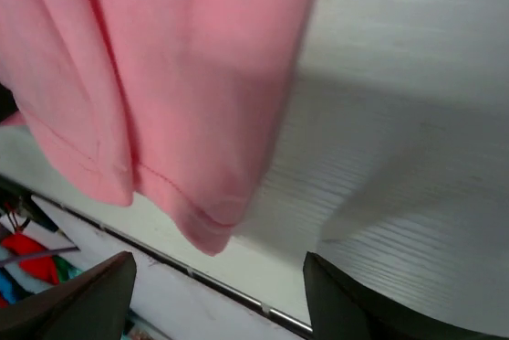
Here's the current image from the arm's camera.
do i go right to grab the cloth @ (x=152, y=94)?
nope
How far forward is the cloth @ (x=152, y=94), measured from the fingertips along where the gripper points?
around 34mm
